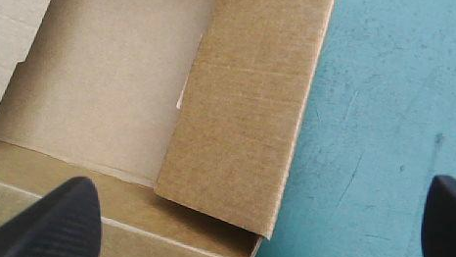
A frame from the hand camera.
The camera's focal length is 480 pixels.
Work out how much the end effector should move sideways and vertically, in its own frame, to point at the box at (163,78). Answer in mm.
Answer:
You'd move 75 mm left and 63 mm down.
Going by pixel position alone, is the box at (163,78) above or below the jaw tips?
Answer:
The box at (163,78) appears above the jaw tips in the 2D image.
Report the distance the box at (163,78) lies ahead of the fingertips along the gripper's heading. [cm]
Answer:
Looks like 26.7 cm.
